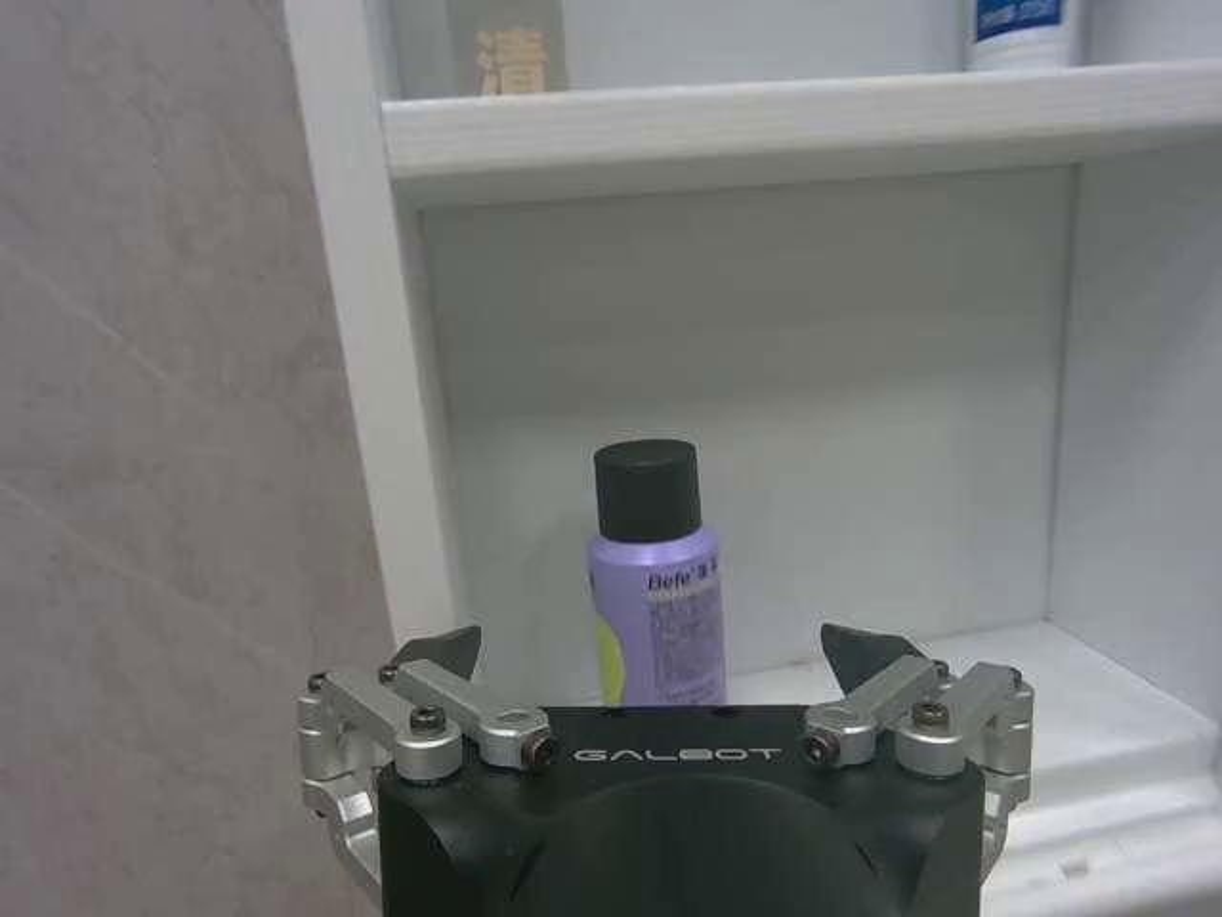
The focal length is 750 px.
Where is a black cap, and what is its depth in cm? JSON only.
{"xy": [646, 482], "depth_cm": 23.7}
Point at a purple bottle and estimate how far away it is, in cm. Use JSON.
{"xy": [655, 583], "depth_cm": 23.8}
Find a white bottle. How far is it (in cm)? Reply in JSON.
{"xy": [1012, 33], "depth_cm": 26.2}
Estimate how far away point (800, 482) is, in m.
0.319
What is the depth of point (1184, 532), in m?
0.274
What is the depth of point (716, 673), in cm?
25.6
